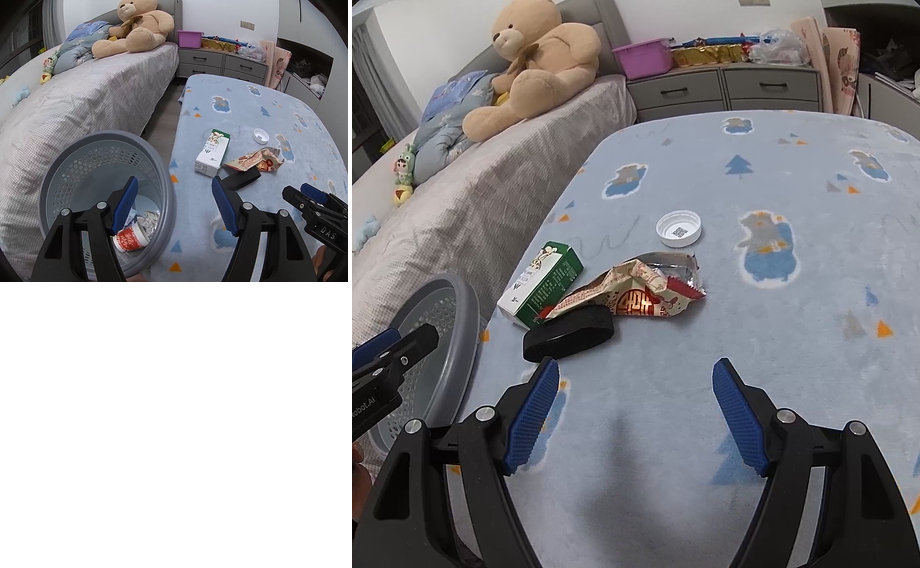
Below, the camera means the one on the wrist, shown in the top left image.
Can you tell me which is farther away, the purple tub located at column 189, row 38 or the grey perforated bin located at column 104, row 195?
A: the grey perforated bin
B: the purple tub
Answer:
B
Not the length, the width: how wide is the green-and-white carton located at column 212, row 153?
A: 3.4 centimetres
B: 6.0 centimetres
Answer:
A
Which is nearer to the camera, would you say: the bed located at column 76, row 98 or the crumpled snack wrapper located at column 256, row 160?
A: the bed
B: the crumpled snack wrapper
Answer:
B
